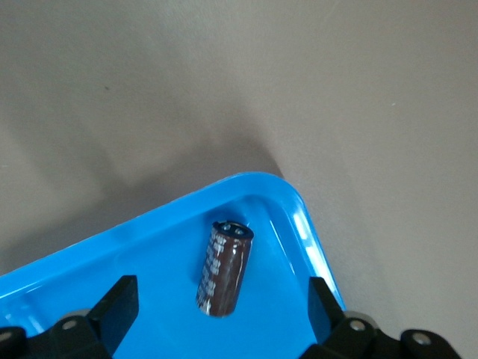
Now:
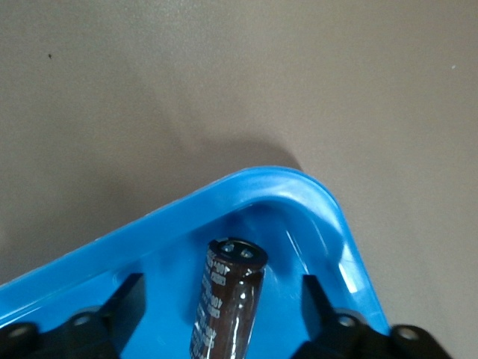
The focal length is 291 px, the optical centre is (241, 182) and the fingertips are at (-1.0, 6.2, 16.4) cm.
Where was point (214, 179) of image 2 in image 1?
[216, 179]
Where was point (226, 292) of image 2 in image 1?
[224, 256]
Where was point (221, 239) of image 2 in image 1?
[221, 221]
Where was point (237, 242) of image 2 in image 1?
[233, 224]
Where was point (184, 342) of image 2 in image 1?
[191, 294]
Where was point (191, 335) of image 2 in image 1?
[197, 289]
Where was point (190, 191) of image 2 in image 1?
[196, 188]
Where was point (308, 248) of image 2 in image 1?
[282, 229]
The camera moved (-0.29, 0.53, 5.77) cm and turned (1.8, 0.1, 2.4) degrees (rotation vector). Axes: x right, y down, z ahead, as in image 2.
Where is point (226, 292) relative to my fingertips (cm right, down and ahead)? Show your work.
In image 1: (224, 256)
Lens distortion: small
With the camera's turn undone = (224, 256) rotated by (-1.8, -0.1, -2.4) degrees = (227, 266)
Shift in y = 266 − 292 = -26 px
Pixels from centre = 266 − 182 = 84 px
Depth = (focal length × move down − pixels from centre × move ahead) ÷ shift = (291 × 0.53 − 84 × 5.77) ÷ (-26) = (154.23 − 484.68) ÷ (-26) = -330.45 ÷ (-26) = 12.7 cm
Right of the camera = (x − centre x) × depth ÷ focal length = (226 − 241) × 12.7 ÷ 291 = -0.7 cm
Down from the camera = (y − centre y) × depth ÷ focal length = (292 − 182) × 12.7 ÷ 291 = 4.8 cm
Offset = (right, down, depth) − fingertips = (-0.7, 4.8, 12.7) − (-1.0, 6.2, 16.4) = (0.3, -1.4, -3.7) cm
Would closing now pinch that exact spot? maybe
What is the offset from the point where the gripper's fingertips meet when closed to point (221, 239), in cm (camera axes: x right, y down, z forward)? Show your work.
In image 1: (221, 221)
Lens distortion: small
With the camera's turn undone = (221, 221) rotated by (-1.8, -0.1, -2.4) degrees = (222, 231)
Shift in y = 231 − 239 = -8 px, too small to triangulate
Estimated depth ≈ 14.7 cm
Right of the camera = (x − centre x) × depth ÷ focal length = (221 − 241) × 14.7 ÷ 291 = -1.0 cm
Down from the camera = (y − centre y) × depth ÷ focal length = (239 − 182) × 14.7 ÷ 291 = 2.9 cm
Offset = (right, down, depth) − fingertips = (-1.0, 2.9, 14.7) − (-1.0, 6.2, 16.4) = (0.0, -3.3, -1.7) cm
Would closing now pinch that exact spot? no
